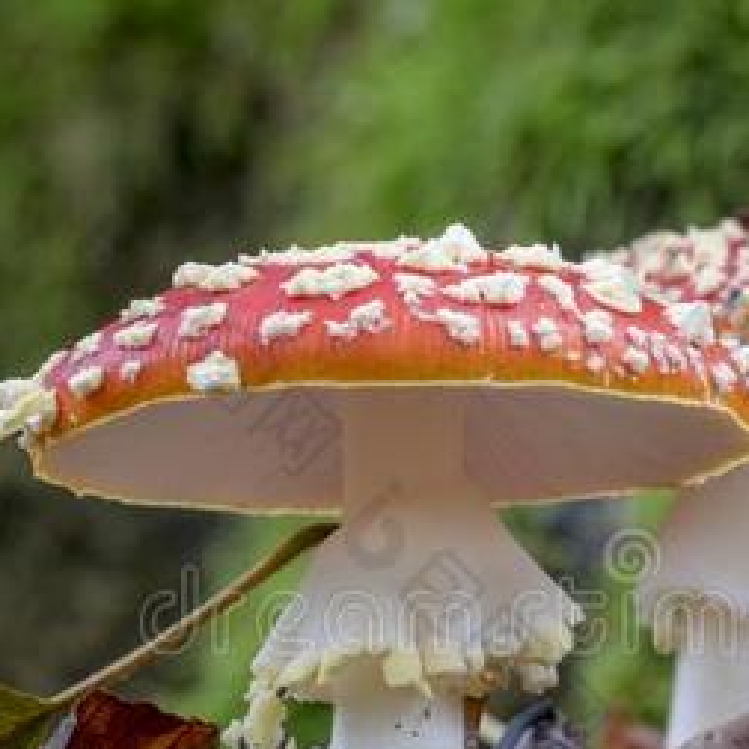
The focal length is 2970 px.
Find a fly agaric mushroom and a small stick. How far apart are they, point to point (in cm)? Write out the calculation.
Fly agaric mushroom: pixel (402, 477), depth ≈ 44.6 cm
Small stick: pixel (197, 616), depth ≈ 45.0 cm
Gap across the image ≈ 3.8 cm
Depth gap = 45.0 − 44.6 = 0.4 cm
Straight-line distance = √(gap across the image² + depth gap²) = √(3.8² + 0.4²) = 3.8 cm
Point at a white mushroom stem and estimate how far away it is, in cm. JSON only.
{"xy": [408, 640], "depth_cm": 44.4}
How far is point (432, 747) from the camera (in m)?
0.45
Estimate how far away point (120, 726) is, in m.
0.40
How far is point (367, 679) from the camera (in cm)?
45.3
